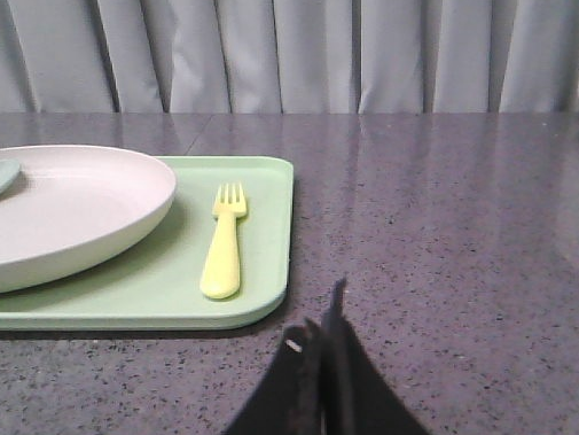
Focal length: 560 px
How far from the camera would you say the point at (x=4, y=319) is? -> About 28.8cm
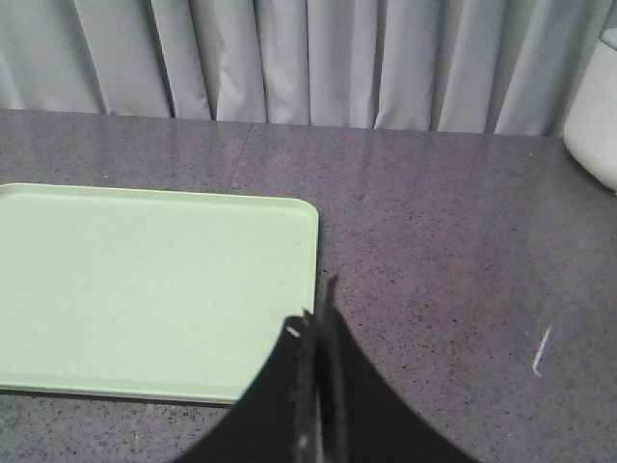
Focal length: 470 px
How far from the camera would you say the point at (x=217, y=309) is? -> About 40.6cm
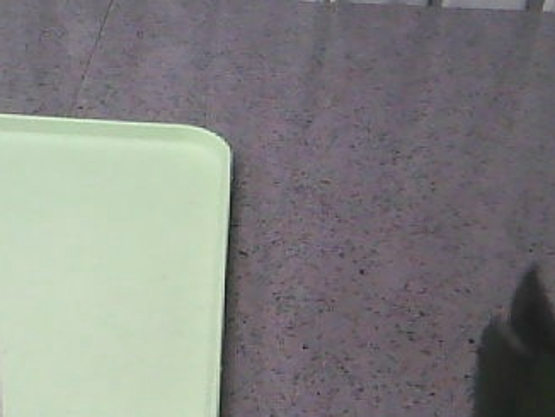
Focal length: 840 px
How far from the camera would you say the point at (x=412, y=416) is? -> About 38.1cm
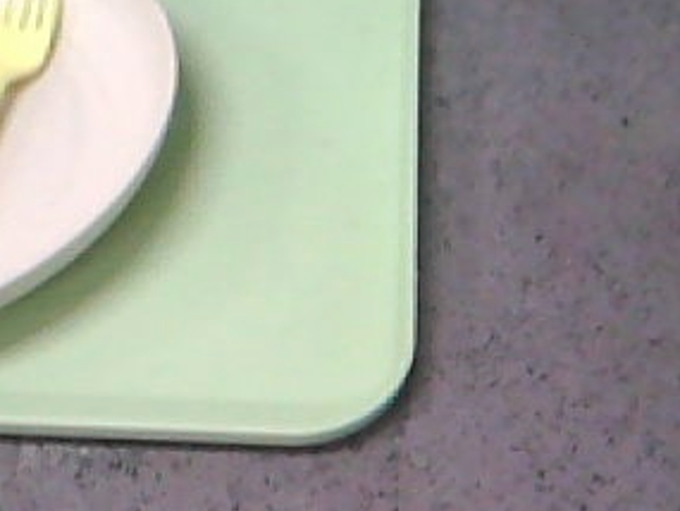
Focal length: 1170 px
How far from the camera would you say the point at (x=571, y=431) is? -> About 33.7cm
